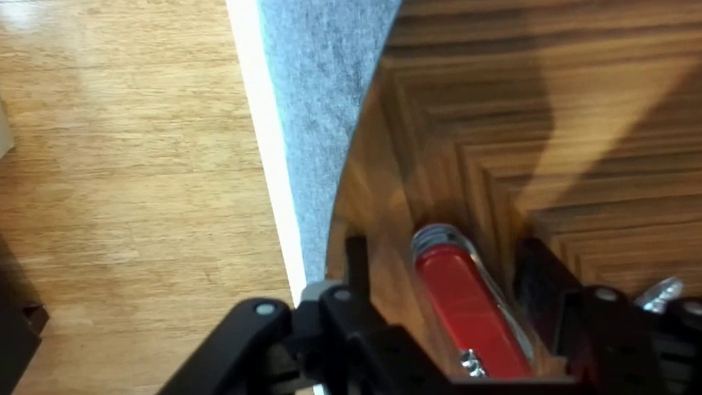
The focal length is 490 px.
Prompt: Find a red pen and give the pixel.
Response: x=469, y=302

Prompt: How much distance separates the camera from point x=418, y=276?
Response: Maybe 16.4 cm.

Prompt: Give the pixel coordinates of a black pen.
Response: This photo doesn't show any black pen.

